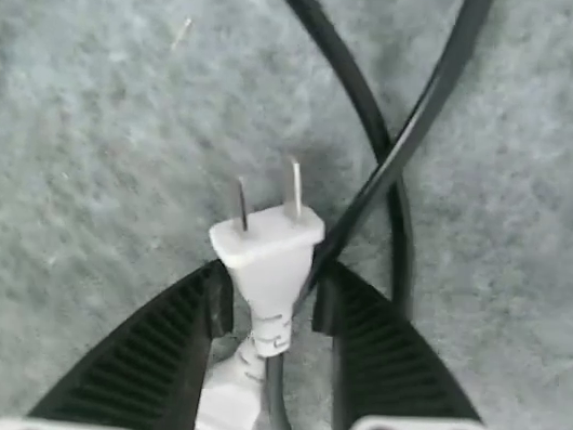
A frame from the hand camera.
Given 200mm, is point (x=323, y=233) nearer the camera than that?
yes
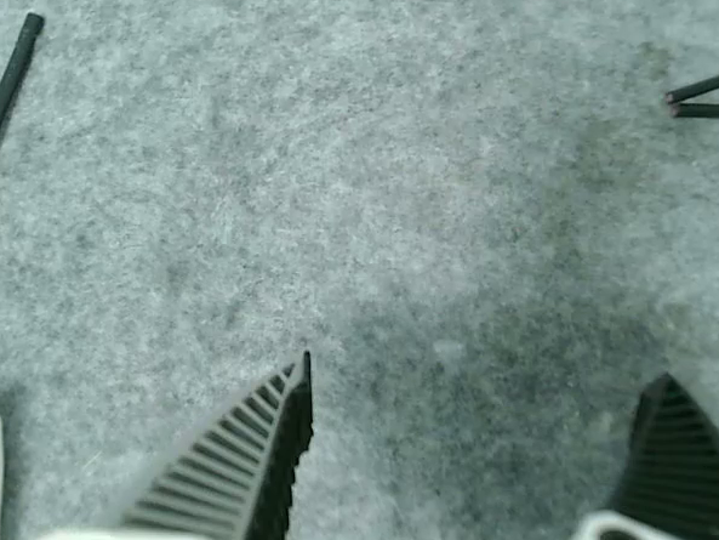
Given 80mm, is point (x=406, y=9) nearer the camera than that?
no
